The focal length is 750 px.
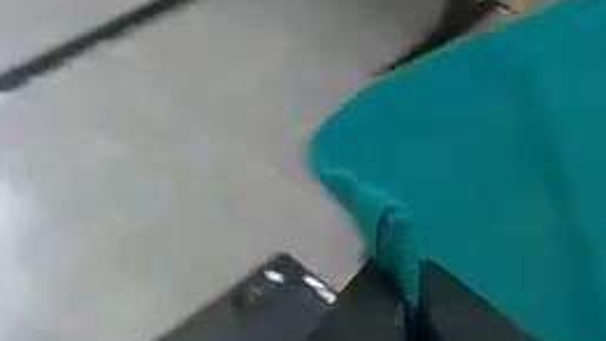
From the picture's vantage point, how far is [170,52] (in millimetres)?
2246

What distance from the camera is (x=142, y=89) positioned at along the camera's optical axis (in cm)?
210.5

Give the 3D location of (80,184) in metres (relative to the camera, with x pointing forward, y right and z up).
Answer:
(1.830, -0.535, -0.033)

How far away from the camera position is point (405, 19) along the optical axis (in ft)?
8.545

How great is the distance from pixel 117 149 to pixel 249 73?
19.66 inches

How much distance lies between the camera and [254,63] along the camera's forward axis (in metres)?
2.281

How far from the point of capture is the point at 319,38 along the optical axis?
2432mm

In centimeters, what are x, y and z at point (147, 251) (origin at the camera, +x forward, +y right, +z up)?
(172.4, -35.1, -18.4)

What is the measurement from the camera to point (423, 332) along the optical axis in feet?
0.281

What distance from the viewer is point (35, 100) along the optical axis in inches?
78.83

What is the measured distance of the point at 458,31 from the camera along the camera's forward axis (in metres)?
2.603

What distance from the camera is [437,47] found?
8.283 ft

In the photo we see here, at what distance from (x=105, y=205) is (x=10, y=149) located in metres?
0.296

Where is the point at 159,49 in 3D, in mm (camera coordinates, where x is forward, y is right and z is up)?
(2244, -425, 359)

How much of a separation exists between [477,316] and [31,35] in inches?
89.90
